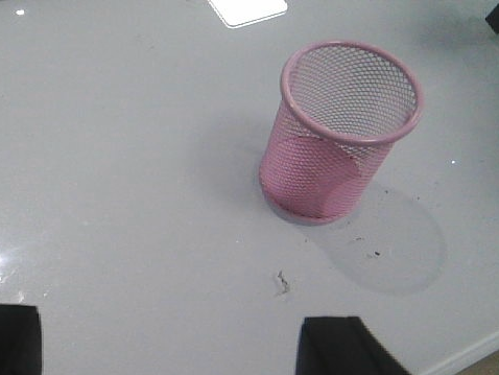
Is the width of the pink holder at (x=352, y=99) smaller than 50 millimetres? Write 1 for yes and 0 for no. 0
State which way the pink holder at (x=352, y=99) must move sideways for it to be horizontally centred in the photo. left
